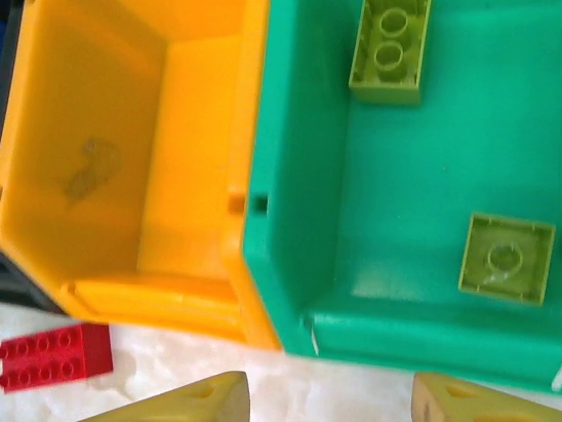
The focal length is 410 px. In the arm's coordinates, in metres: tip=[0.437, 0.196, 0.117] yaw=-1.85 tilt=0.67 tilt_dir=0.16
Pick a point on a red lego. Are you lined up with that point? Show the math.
Red lego: pixel (74, 352)
Where the gripper would land, going straight down: (384, 355)
Offset right in the image ~ -0.180 m
Offset up in the image ~ -0.009 m
Image right, in the arm's axes = (cos(yaw), sin(yaw)) = (cos(-1.85), sin(-1.85)) = (-0.276, -0.961)
Image up, in the arm's axes = (-sin(yaw), cos(yaw)) = (0.961, -0.276)
Move = offset right * image right + offset up * image up = -0.180 * (-0.276, -0.961) + (-0.009) * (0.961, -0.276) = (0.041, 0.175) m
Target = tip + move = (0.437, 0.196) + (0.041, 0.175) = (0.478, 0.371) m
Length of the move = sqrt(0.041**2 + 0.175**2) = 0.180 m
Lined up (within 0.02 m)? 0.180 >= 0.02, so no
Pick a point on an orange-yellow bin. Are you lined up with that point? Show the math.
Orange-yellow bin: pixel (126, 148)
Where the gripper would land, going straight down: (384, 355)
Offset right in the image ~ -0.143 m
Offset up in the image ~ 0.105 m
Image right, in the arm's axes = (cos(yaw), sin(yaw)) = (cos(-1.85), sin(-1.85)) = (-0.276, -0.961)
Image up, in the arm's axes = (-sin(yaw), cos(yaw)) = (0.961, -0.276)
Move = offset right * image right + offset up * image up = -0.143 * (-0.276, -0.961) + 0.105 * (0.961, -0.276) = (0.140, 0.108) m
Target = tip + move = (0.437, 0.196) + (0.140, 0.108) = (0.577, 0.304) m
Length of the move = sqrt(0.140**2 + 0.108**2) = 0.177 m
Lined up (within 0.02 m)? 0.177 >= 0.02, so no
